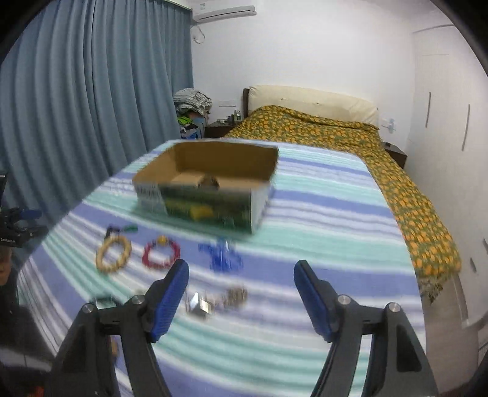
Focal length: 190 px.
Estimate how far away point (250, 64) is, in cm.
186.5
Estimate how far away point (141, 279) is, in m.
0.255
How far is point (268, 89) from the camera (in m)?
1.934
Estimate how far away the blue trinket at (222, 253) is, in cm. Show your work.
Physical size ≈ 4.2 cm
Endpoints: (211, 262), (232, 247)
Size in the image = sqrt((232 - 211)^2 + (262 - 247)^2) = 26 px
Depth = focal length * physical size / size in the image = 190 * 4.2 / 26 = 30.7 cm
